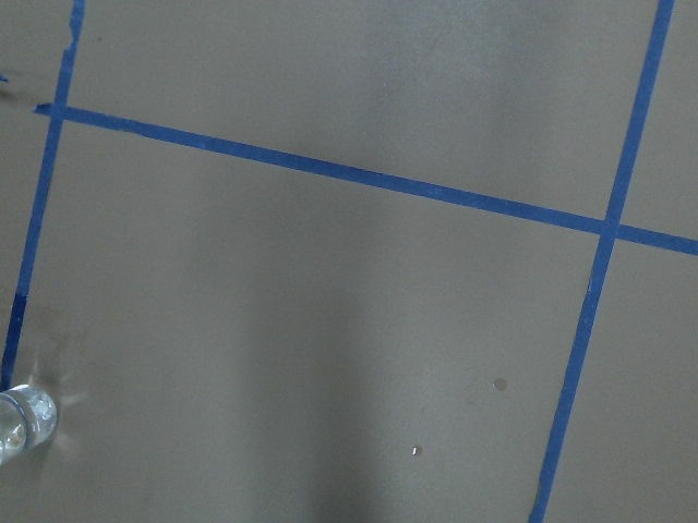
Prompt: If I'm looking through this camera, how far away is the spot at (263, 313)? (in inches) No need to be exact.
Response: roughly 14 in

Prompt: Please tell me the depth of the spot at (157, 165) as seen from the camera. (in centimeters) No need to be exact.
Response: roughly 37 cm

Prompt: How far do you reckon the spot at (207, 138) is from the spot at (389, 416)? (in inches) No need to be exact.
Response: roughly 9 in

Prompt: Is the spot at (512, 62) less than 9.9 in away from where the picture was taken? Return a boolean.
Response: false

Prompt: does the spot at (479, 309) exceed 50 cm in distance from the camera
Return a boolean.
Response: false

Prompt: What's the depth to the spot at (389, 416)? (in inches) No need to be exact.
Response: roughly 14 in

